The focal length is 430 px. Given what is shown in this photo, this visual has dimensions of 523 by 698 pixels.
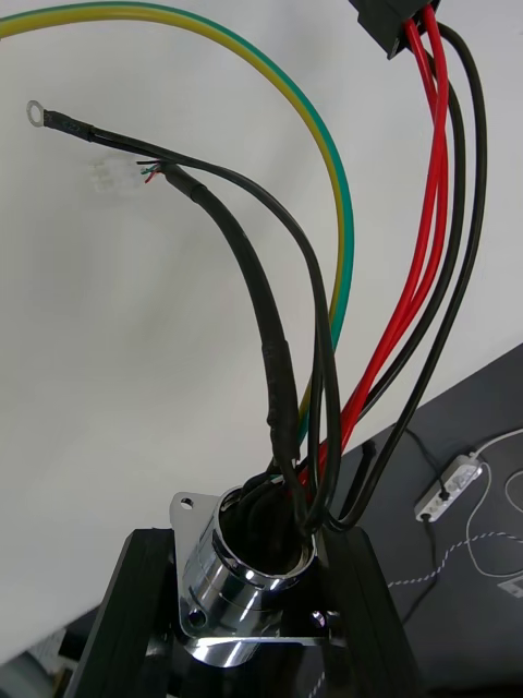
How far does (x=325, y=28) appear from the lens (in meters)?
0.146

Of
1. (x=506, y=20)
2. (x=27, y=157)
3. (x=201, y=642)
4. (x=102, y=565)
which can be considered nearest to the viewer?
(x=201, y=642)

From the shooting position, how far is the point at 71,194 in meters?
0.186

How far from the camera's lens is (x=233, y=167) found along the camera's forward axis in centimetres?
17.4

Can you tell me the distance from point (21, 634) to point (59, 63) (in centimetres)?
52.3

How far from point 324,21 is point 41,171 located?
12.6 cm

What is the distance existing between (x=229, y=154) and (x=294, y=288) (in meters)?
0.065

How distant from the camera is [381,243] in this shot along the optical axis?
185mm

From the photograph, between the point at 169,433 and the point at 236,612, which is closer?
the point at 236,612

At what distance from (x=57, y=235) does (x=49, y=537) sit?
0.258 meters

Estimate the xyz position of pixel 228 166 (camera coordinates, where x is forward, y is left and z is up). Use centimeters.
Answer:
(17.4, 1.2, 7.4)

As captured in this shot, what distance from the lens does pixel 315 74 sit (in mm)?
153

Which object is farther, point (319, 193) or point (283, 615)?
point (319, 193)

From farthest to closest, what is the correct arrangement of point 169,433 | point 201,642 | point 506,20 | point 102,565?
point 102,565 > point 169,433 > point 506,20 > point 201,642

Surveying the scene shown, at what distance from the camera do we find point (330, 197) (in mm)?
177

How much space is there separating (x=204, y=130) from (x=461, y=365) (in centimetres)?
16.2

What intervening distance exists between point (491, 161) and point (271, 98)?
0.088 m

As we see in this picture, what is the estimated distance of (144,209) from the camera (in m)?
0.187

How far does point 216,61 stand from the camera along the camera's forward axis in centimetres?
15.4

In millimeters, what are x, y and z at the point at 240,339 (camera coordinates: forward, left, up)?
(219, 9, 4)

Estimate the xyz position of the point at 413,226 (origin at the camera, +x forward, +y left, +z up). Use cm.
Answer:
(17.9, -6.6, 5.1)

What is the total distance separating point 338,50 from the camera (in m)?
0.149
